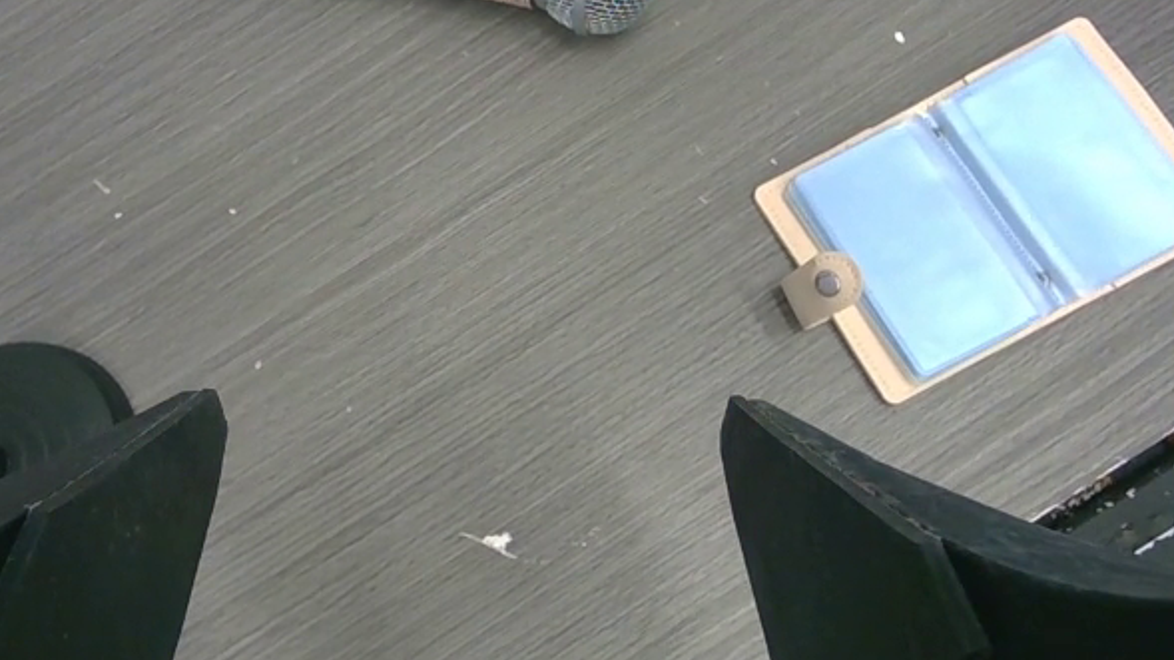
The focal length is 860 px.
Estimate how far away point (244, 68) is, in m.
0.408
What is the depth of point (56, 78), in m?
0.420
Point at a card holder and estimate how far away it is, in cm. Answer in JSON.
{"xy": [1029, 190], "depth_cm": 33.9}
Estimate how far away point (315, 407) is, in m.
0.366
